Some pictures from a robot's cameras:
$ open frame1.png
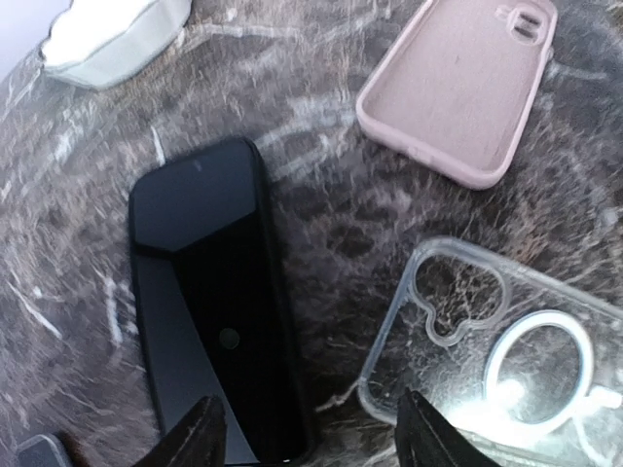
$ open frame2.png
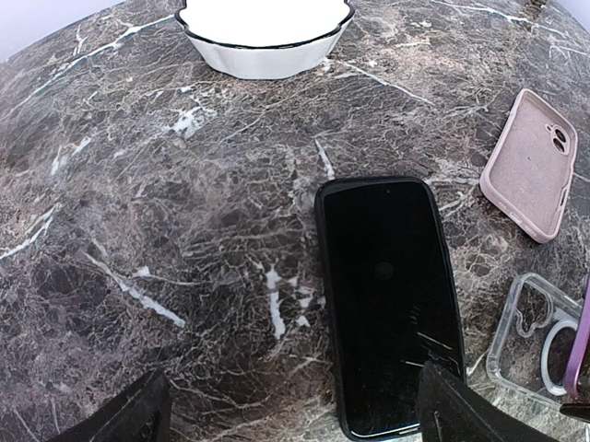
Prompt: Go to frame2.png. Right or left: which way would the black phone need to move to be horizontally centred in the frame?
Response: Left.

